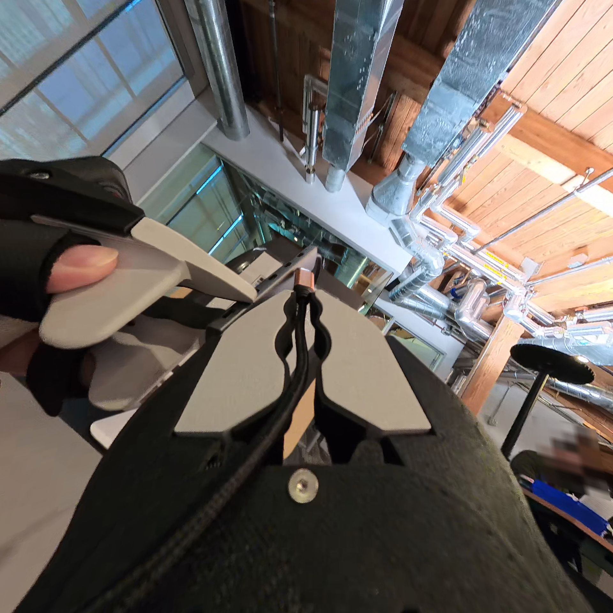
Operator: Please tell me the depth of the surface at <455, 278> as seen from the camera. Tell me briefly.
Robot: In this image, the depth of the surface at <455, 278> is roughly 3.797 m.
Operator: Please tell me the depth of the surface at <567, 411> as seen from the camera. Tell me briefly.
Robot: In this image, the depth of the surface at <567, 411> is roughly 4.177 m.
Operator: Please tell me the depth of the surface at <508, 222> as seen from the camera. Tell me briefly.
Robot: In this image, the depth of the surface at <508, 222> is roughly 2.780 m.
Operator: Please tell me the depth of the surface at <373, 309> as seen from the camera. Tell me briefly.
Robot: In this image, the depth of the surface at <373, 309> is roughly 4.989 m.
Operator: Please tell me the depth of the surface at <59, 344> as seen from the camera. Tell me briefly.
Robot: In this image, the depth of the surface at <59, 344> is roughly 0.079 m.
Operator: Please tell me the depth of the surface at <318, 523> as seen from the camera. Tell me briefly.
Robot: In this image, the depth of the surface at <318, 523> is roughly 0.045 m.
